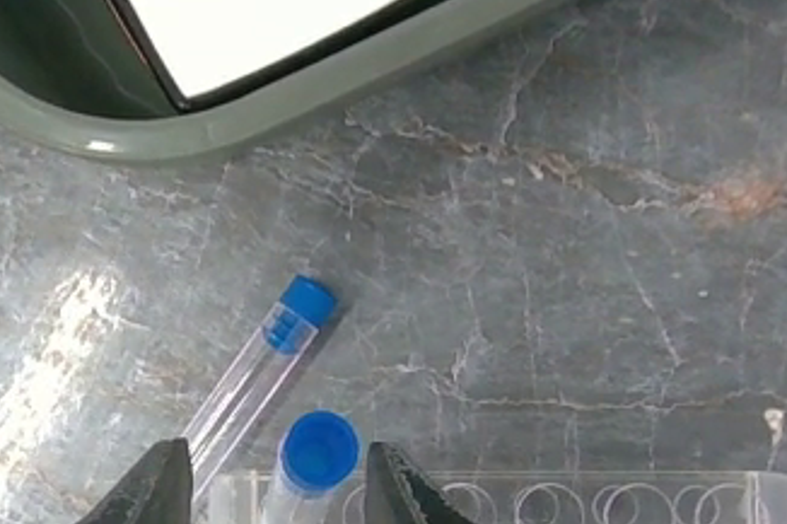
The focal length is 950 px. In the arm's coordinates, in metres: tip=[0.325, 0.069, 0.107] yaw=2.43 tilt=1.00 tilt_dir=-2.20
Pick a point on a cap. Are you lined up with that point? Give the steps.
Cap: at (319, 455)
Going straight down, the gripper lands at: (289, 468)
Gap right in the image ~ 0.005 m
Gap up in the image ~ 0.002 m
Image right, in the arm's axes = (cos(yaw), sin(yaw)) = (cos(2.43), sin(2.43)) = (-0.757, 0.653)
Image up, in the arm's axes = (-sin(yaw), cos(yaw)) = (-0.653, -0.757)
Move = gap right * image right + gap up * image up = 0.005 * (-0.757, 0.653) + 0.002 * (-0.653, -0.757) = (-0.005, 0.002) m
Goal = tip + move = (0.325, 0.069) + (-0.005, 0.002) = (0.320, 0.071) m
Length of the move = sqrt((-0.005)**2 + 0.002**2) = 0.005 m
Lined up (within 0.02 m)? 0.005 < 0.02, so yes
